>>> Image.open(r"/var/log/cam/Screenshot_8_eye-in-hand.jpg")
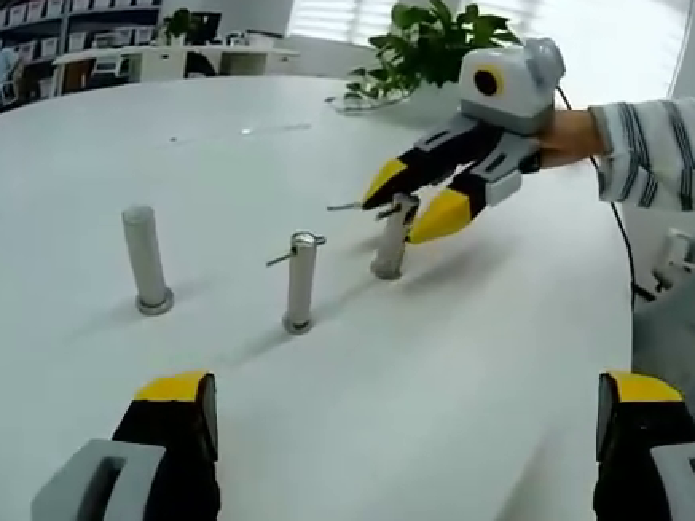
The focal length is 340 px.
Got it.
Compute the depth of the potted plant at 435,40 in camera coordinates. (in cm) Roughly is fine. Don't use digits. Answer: sixty-eight centimetres
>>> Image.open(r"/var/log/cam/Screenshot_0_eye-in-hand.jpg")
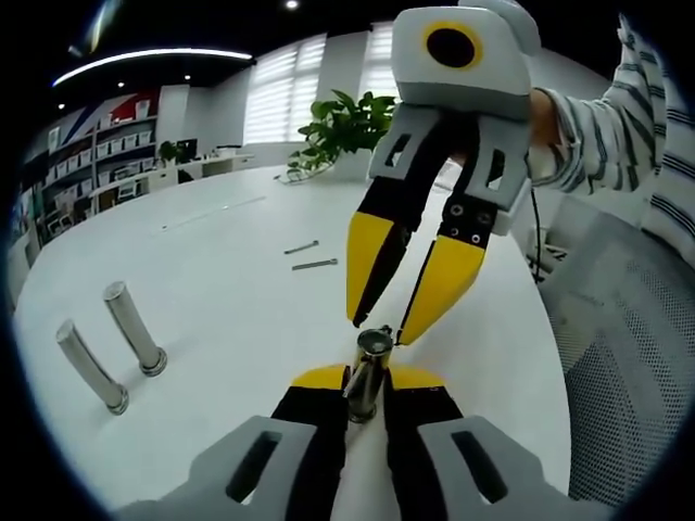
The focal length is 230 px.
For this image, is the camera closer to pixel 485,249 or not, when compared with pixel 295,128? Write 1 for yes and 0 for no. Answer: 1
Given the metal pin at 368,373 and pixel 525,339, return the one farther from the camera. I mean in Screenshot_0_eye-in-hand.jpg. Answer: pixel 525,339
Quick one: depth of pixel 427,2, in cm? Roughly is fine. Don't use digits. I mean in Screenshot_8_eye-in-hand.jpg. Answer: two hundred eighteen centimetres
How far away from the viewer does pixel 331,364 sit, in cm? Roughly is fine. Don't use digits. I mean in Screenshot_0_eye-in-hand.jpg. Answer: fourteen centimetres
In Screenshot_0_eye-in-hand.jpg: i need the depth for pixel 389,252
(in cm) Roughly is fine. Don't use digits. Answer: ten centimetres
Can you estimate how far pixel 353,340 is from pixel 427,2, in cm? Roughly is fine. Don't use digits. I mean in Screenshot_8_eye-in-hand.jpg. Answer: three hundred three centimetres
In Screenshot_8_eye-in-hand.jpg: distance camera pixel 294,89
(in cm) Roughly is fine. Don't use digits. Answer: eighty-eight centimetres
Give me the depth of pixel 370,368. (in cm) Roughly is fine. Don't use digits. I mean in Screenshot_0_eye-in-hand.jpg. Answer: nine centimetres
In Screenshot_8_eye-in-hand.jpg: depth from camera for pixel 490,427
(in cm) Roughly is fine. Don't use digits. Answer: sixteen centimetres
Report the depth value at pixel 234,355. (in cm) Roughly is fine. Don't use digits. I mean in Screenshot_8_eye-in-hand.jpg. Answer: eighteen centimetres
